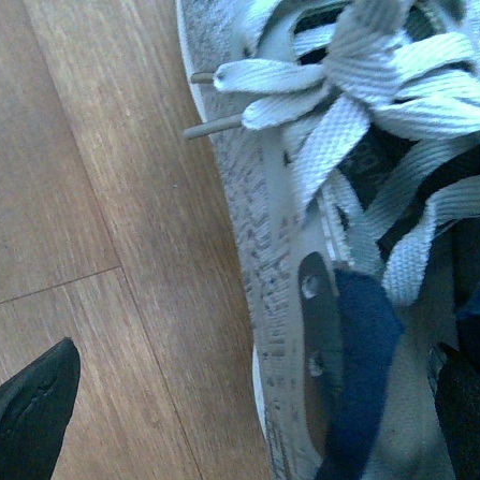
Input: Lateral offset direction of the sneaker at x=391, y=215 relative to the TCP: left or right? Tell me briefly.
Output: My answer: right.
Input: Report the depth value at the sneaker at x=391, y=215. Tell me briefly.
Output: Around 8.9 cm.
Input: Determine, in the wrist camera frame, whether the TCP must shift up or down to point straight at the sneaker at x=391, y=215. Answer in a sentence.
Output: Shift up.
